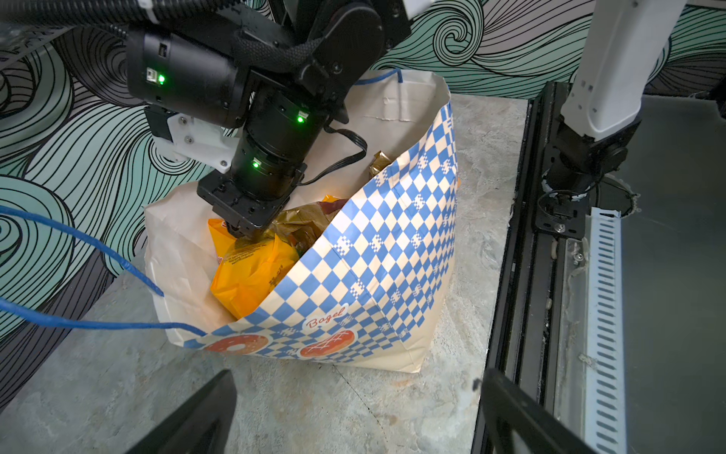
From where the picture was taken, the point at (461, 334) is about 14.7 inches away.
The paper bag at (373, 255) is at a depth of 7.5 inches.
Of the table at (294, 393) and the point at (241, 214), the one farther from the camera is the table at (294, 393).
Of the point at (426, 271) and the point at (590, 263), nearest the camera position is the point at (426, 271).
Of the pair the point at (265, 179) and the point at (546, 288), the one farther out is the point at (546, 288).
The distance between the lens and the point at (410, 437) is 12.7 inches.
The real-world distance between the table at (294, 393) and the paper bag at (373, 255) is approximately 11.4 inches.
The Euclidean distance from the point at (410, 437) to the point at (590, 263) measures 14.1 inches.
